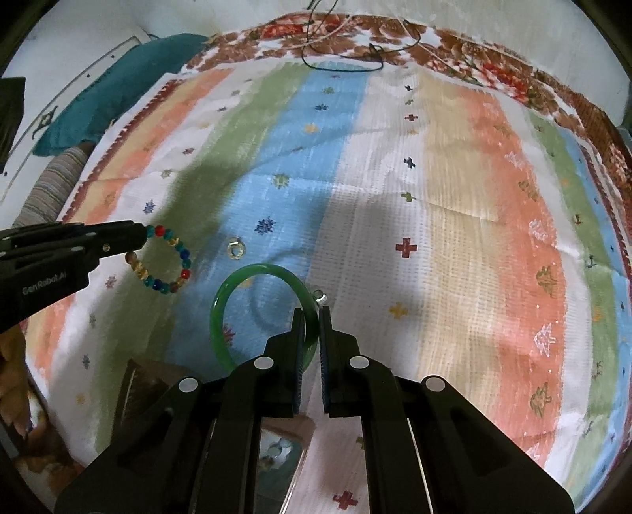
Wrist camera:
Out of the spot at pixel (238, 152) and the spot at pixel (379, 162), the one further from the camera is the spot at pixel (238, 152).
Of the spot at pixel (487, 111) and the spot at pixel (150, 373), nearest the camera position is the spot at pixel (150, 373).
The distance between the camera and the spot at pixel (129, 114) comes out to 17.3 inches.
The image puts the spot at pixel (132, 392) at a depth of 4.7 inches.
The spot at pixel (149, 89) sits 18.7 inches from the camera.
